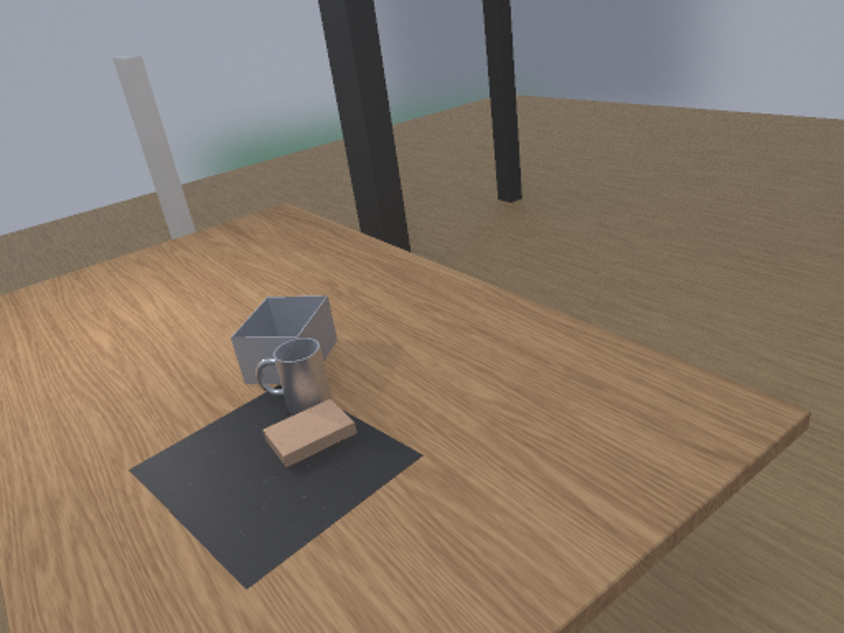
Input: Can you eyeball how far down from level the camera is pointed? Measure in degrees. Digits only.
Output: 28
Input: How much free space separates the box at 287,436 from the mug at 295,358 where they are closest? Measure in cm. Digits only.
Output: 0.8
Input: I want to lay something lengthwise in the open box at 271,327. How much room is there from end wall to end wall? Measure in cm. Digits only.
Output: 13.4
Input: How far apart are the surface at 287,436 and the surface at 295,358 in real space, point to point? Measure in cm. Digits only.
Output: 13.9
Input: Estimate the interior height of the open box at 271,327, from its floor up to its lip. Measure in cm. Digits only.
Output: 8.5
